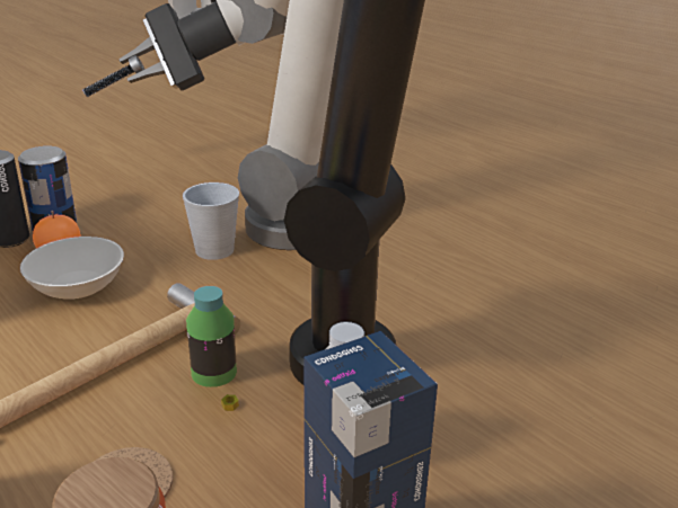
Q: Tell me if the box at pixel (367,453) is beyond 700 mm from the camera. Reply YES or NO.
A: NO.
Q: Tell me if pixel (2,426) is beyond 340 mm from the camera. Reply YES or NO.
A: YES.
Q: Tell me if the can at pixel (46,184) is beyond 2400 mm from the camera. Reply YES or NO.
A: NO.
Q: Tell me if pixel (15,56) is beyond 4000 mm from the camera. Reply YES or NO.
A: NO.
Q: Tell me if pixel (5,407) is beyond 1500 mm from the camera. Reply YES or NO.
A: NO.
Q: Tell me if pixel (34,292) is beyond 440 mm from the camera. Reply YES or NO.
A: YES.
Q: how far away is pixel (411,212) from the camera in this shot
Report lengths in millimeters. Roughly is fine. Just the number.
A: 1186
Q: Estimate how far from the lens pixel (318,186) is. Report lengths in millimeters. Roughly is fine. Just the number.
A: 686
